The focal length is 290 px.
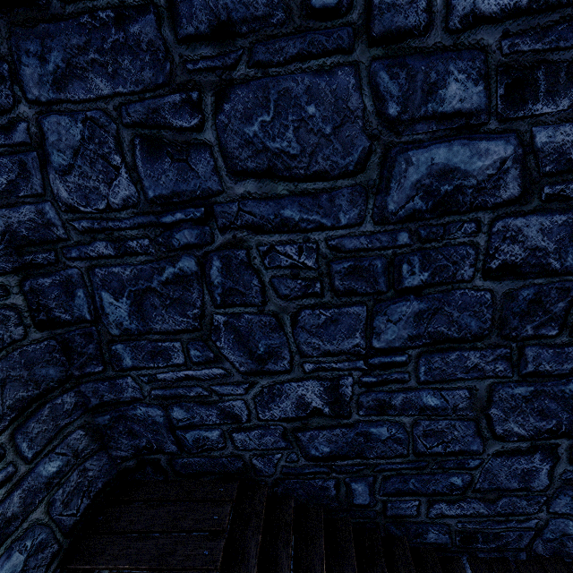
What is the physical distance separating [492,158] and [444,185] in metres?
0.39

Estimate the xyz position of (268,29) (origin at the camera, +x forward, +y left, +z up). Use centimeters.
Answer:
(206, 13, 184)

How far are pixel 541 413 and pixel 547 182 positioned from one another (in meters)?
2.37

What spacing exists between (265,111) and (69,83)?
1574 millimetres

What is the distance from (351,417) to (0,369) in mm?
3426

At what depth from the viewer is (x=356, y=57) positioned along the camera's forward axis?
6.82 ft

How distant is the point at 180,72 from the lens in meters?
2.19

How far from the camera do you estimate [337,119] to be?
2.22m

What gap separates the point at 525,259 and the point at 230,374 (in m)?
3.02

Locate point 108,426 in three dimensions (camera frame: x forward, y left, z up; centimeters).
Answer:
(343, 213, -168)

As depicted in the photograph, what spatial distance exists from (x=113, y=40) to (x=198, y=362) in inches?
112

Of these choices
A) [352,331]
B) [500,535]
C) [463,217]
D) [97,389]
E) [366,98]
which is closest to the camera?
[366,98]

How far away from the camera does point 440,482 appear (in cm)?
346

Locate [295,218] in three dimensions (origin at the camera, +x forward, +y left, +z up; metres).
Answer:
(2.50, -0.07, 0.60)

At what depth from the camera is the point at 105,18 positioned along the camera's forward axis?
211cm

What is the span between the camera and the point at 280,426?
11.0ft

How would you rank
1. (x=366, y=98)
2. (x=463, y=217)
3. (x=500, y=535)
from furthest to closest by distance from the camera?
(x=500, y=535) > (x=463, y=217) > (x=366, y=98)

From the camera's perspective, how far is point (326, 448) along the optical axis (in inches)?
134

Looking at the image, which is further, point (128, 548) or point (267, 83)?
point (128, 548)

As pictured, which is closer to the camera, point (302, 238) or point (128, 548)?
point (302, 238)

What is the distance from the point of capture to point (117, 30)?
213cm

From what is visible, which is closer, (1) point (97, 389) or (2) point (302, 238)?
(2) point (302, 238)

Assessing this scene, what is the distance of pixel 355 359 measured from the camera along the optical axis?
2.95 metres
